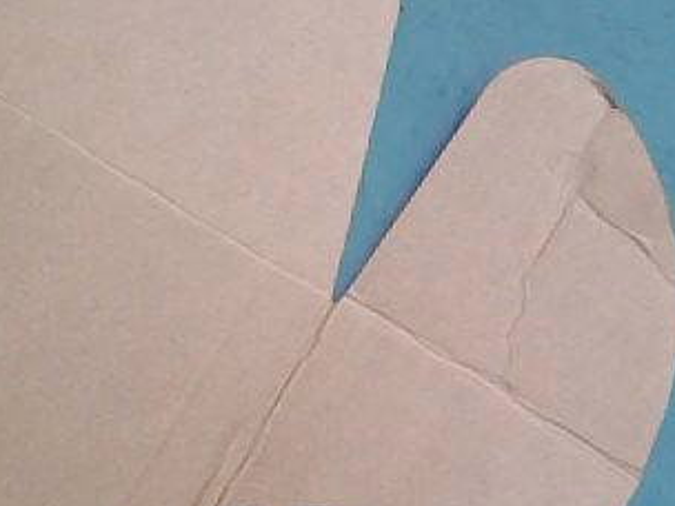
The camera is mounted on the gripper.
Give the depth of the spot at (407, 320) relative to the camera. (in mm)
317mm
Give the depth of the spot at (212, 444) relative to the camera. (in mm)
304mm
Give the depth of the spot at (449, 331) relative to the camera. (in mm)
318mm
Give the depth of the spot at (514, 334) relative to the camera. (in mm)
321mm
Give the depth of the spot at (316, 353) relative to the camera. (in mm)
312mm
